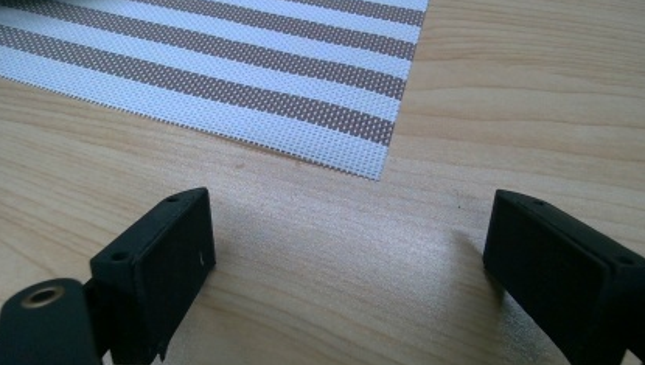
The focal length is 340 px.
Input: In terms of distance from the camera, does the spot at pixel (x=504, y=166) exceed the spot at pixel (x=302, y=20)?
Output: no
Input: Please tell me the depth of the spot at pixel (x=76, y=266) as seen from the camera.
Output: 9.8 centimetres
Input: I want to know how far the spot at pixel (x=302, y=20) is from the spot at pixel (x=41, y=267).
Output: 13.5 centimetres
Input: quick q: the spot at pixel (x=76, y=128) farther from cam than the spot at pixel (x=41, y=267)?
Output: yes
